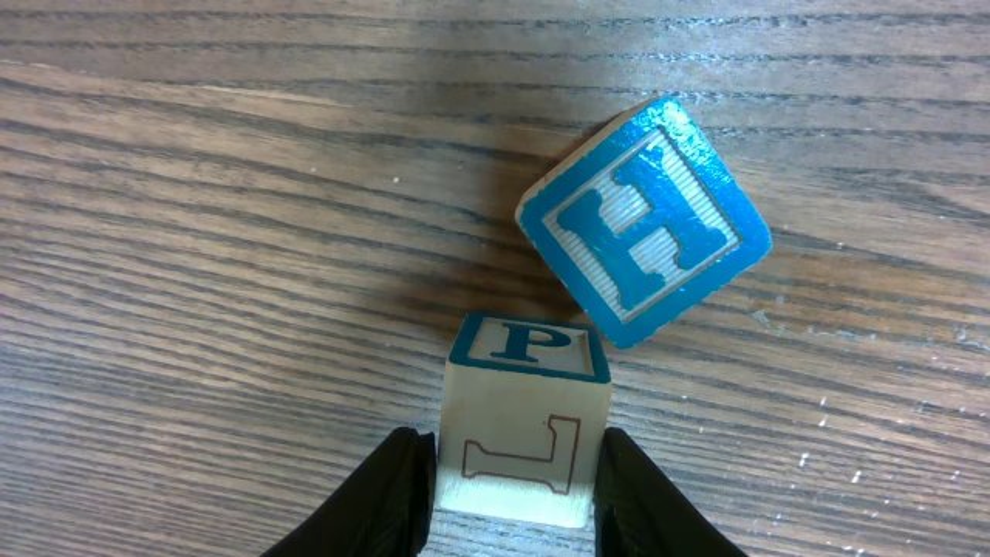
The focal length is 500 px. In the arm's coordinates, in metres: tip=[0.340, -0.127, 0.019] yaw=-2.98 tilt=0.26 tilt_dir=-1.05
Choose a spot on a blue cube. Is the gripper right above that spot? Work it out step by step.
Blue cube: at (644, 226)
Spot straight below the gripper: (492, 457)
Gap right in the image ≈ 0.024 m
Gap up in the image ≈ 0.045 m
Image right, in the arm's axes = (cos(yaw), sin(yaw)) = (cos(-2.98), sin(-2.98)) = (-0.987, -0.161)
Image up, in the arm's axes = (-sin(yaw), cos(yaw)) = (0.161, -0.987)
Move = gap right × image right + gap up × image up = 0.024 × (-0.987, -0.161) + 0.045 × (0.161, -0.987) = (-0.016, -0.048) m
Target = tip + move = (0.340, -0.127) + (-0.016, -0.048) = (0.324, -0.175) m
Distance to move = √((-0.016)² + (-0.048)²) = 0.051 m
Lined up (within 0.02 m)? 0.051 ≥ 0.02, so no
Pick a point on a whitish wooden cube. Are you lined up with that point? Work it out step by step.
Whitish wooden cube: at (528, 381)
Spot straight below the gripper: (492, 457)
Gap right in the image ≈ 0.007 m
Gap up in the image ≈ 0.017 m
Image right, in the arm's axes = (cos(yaw), sin(yaw)) = (cos(-2.98), sin(-2.98)) = (-0.987, -0.161)
Image up, in the arm's axes = (-sin(yaw), cos(yaw)) = (0.161, -0.987)
Move = gap right × image right + gap up × image up = 0.007 × (-0.987, -0.161) + 0.017 × (0.161, -0.987) = (-0.004, -0.018) m
Target = tip + move = (0.340, -0.127) + (-0.004, -0.018) = (0.336, -0.145) m
Distance to move = √((-0.004)² + (-0.018)²) = 0.018 m
Lined up (within 0.02 m)? 0.018 < 0.02, so yes
